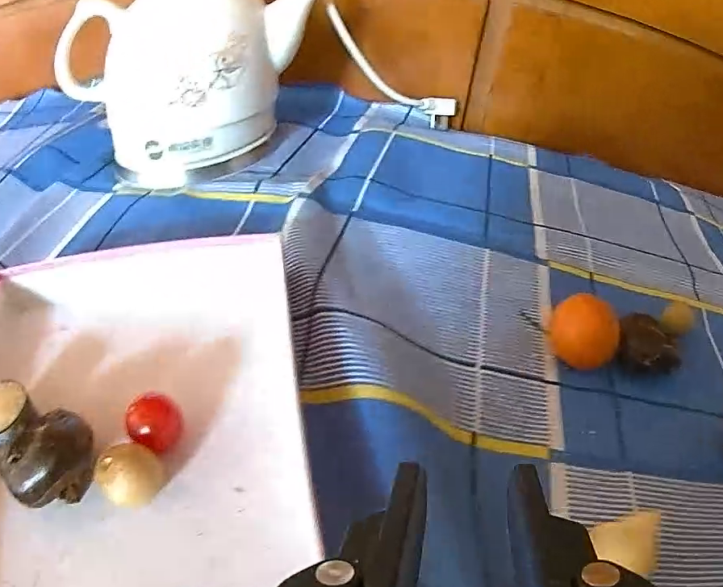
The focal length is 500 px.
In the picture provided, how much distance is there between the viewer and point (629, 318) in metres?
0.265

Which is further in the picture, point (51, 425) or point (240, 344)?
point (240, 344)

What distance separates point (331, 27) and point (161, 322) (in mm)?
376

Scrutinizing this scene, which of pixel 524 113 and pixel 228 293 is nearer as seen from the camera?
pixel 228 293

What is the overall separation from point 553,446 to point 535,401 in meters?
0.028

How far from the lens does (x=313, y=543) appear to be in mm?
145

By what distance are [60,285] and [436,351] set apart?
0.227 meters

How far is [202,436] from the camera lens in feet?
0.677

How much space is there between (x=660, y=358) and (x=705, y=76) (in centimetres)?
38.4

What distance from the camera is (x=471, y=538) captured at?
0.167 metres

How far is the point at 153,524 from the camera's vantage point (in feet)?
0.568

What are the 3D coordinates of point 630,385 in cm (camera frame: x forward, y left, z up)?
(24.8, -15.2, -5.1)

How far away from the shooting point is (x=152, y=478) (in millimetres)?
172

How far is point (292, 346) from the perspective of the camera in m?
0.212

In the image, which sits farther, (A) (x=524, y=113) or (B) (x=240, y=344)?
(A) (x=524, y=113)

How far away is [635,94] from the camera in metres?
0.450

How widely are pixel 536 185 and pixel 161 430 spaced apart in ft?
1.189

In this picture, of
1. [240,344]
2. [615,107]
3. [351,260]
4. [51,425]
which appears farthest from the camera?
[615,107]

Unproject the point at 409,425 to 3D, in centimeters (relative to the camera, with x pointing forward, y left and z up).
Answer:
(20.1, -1.9, -5.5)

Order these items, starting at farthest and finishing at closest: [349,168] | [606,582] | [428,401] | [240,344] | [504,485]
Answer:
[349,168]
[240,344]
[428,401]
[504,485]
[606,582]

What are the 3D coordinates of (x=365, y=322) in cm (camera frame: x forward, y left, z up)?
(24.7, -0.2, -1.4)

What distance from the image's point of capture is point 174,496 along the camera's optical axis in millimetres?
183

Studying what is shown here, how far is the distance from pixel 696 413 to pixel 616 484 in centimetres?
8.8
